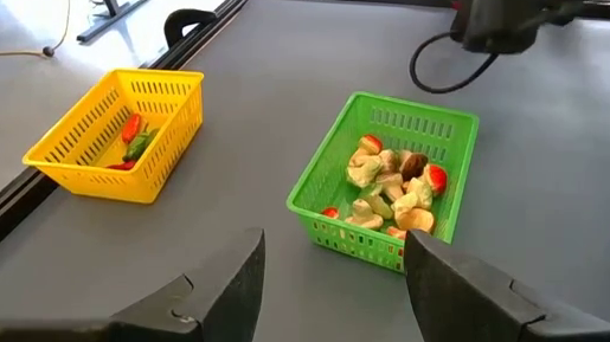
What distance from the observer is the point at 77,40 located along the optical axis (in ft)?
8.483

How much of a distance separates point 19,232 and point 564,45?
2.163ft

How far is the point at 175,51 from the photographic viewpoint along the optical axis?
546 mm

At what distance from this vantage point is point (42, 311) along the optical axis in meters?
0.290

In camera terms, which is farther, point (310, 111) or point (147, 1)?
point (147, 1)

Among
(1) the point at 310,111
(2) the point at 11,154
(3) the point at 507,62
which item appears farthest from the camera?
(2) the point at 11,154

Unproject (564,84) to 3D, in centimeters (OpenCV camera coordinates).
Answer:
(29.9, -10.0, 44.3)

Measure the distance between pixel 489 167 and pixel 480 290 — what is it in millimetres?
328

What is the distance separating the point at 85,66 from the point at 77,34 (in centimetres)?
47.6

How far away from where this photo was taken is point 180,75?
410 mm

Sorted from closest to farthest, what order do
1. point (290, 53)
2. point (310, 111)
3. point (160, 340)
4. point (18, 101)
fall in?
1. point (160, 340)
2. point (310, 111)
3. point (290, 53)
4. point (18, 101)

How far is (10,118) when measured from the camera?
6.550 ft

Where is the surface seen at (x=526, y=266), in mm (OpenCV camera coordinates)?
(167, 73, 287)

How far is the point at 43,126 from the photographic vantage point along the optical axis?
1919 mm

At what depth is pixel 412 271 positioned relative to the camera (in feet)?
0.320

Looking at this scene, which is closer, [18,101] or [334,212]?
[334,212]

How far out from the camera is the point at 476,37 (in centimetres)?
33.9

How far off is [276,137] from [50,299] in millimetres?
249

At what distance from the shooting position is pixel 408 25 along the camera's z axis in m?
0.572

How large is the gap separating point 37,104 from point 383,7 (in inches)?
84.57

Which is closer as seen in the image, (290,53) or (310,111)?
(310,111)

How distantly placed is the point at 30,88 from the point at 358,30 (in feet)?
7.694

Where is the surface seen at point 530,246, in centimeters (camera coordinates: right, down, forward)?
(17.7, 6.0, 29.9)
